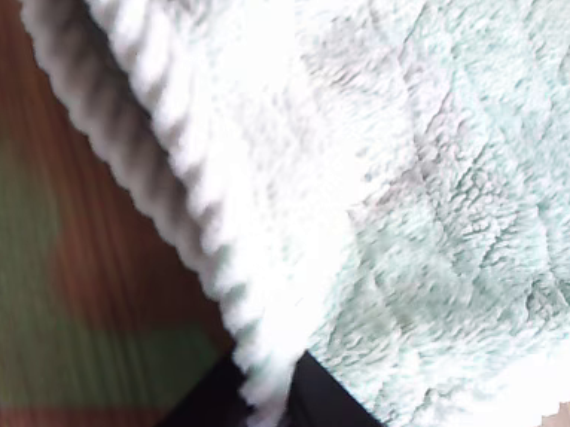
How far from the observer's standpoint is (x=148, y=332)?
13.3 cm

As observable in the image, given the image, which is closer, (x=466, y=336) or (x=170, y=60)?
(x=170, y=60)

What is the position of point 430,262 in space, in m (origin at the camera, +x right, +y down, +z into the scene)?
(0.032, 0.011, 0.149)

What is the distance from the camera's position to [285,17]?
14.4 cm

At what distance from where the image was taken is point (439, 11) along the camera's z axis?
16.3 cm

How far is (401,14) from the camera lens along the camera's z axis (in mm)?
159

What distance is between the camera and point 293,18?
14.5 cm

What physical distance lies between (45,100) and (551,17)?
0.125 metres

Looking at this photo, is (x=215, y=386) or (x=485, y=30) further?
(x=485, y=30)

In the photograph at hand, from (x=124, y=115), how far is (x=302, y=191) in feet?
0.132

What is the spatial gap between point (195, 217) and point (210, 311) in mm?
34

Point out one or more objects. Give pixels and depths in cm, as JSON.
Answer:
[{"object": "pale mint-green fluffy tea towel", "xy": [471, 152], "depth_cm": 15.8}]

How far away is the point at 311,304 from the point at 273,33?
0.187 ft

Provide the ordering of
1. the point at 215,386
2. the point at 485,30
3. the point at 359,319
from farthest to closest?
the point at 485,30 → the point at 359,319 → the point at 215,386

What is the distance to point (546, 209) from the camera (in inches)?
6.32

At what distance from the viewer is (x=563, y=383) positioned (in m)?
0.155

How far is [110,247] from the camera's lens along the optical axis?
0.442 feet

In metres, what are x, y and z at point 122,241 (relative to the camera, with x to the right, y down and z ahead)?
(-0.033, 0.006, 0.136)
